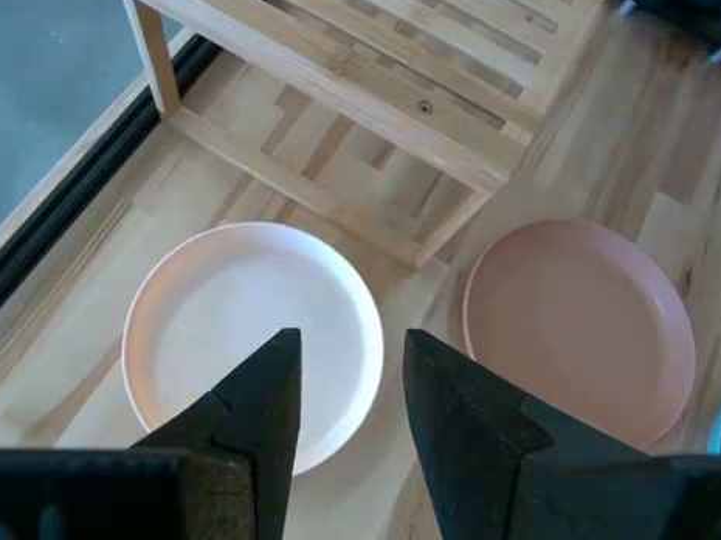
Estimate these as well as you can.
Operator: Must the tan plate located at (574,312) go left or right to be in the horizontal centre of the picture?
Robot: Left.
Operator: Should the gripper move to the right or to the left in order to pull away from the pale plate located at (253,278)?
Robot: Right.
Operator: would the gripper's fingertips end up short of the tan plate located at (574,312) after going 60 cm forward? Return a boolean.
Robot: False
